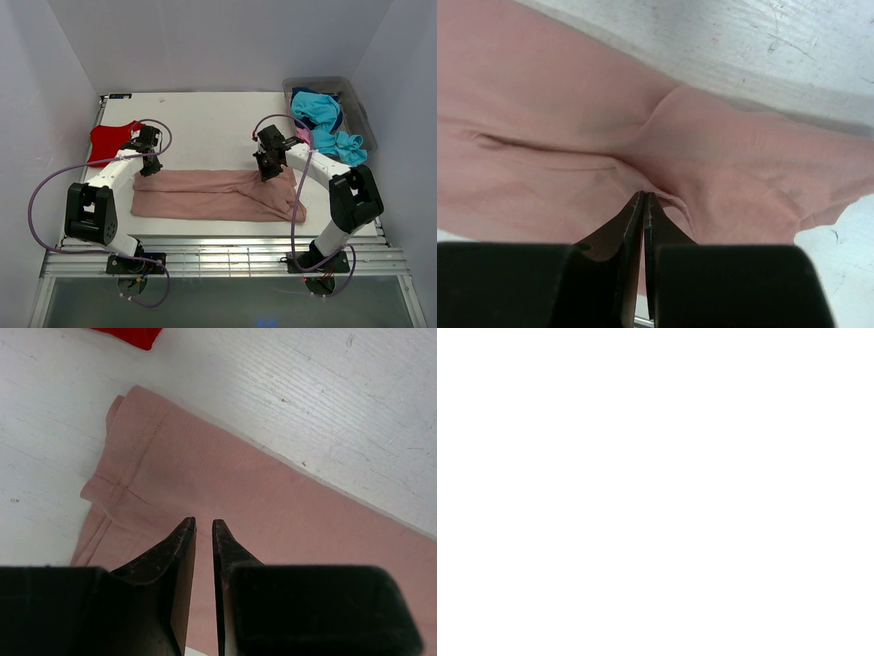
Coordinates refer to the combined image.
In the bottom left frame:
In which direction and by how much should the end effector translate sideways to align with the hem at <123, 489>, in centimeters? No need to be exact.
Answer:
Left 6cm
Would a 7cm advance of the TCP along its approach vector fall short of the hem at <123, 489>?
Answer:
Nope
